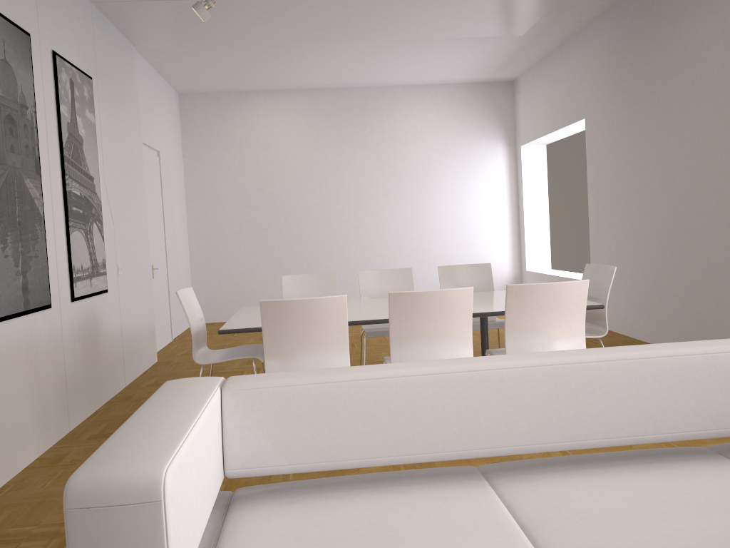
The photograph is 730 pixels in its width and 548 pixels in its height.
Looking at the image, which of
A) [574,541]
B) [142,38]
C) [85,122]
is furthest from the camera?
[142,38]

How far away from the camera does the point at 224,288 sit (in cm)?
973

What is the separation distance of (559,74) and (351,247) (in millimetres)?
3904

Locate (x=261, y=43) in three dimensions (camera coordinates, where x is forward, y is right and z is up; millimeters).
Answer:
(6745, -1099, 2312)

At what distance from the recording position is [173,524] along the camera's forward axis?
45.8 inches

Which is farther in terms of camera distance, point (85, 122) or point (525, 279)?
point (525, 279)

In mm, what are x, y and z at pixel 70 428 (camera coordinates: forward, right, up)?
(4384, -2040, -1162)

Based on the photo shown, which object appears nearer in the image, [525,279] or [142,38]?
[142,38]

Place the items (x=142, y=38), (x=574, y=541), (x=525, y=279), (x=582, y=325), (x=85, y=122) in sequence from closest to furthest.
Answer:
(x=574, y=541), (x=582, y=325), (x=85, y=122), (x=142, y=38), (x=525, y=279)

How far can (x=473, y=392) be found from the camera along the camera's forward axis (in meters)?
1.82

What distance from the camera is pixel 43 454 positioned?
3.90m

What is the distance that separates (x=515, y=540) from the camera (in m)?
1.48

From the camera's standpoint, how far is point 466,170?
996cm

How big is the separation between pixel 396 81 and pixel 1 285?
7132mm

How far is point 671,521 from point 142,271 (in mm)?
5757

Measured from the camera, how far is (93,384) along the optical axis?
15.9ft

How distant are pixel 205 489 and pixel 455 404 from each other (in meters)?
0.72

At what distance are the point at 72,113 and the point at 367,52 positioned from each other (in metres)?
4.17

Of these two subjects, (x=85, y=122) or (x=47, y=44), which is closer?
(x=47, y=44)

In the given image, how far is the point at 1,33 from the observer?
368 centimetres

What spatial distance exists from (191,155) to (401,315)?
7.01 m

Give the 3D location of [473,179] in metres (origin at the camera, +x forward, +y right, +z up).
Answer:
(9.97, 1.70, 1.28)

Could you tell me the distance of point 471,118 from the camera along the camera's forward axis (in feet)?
32.6
